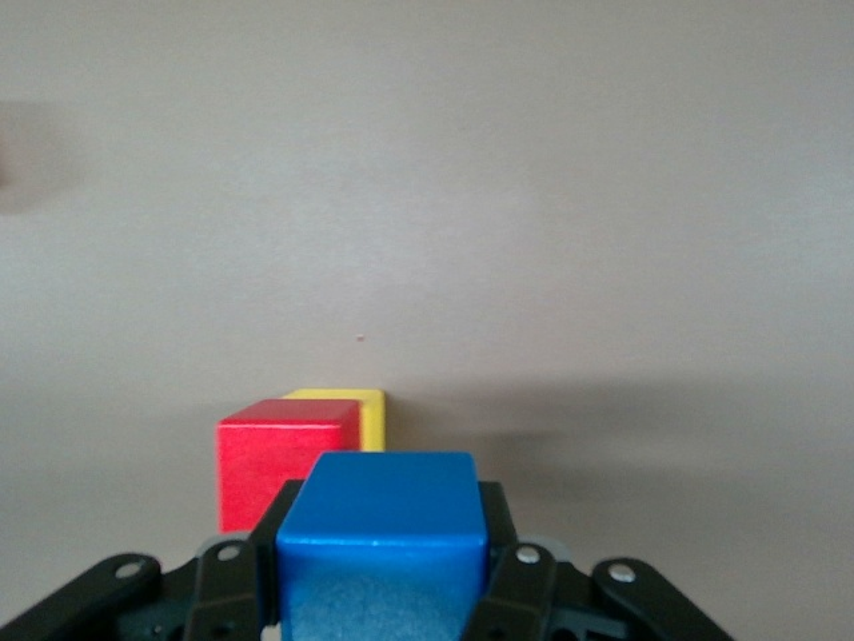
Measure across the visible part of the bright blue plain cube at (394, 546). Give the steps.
Real size ≈ 4.8 cm
Opposite edges: (276, 546), (487, 546)
Size in the image = 487 - 276 = 211 px
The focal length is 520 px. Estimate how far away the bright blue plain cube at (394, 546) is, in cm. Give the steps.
Depth = focal length × real size / size in the image = 520 × 4.8 / 211 = 11.8 cm
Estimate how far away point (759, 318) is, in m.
0.284
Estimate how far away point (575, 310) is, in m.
0.290
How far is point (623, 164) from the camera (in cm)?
28.5
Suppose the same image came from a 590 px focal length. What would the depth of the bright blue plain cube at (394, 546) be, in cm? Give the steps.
Depth = focal length × real size / size in the image = 590 × 4.8 / 211 = 13.4 cm
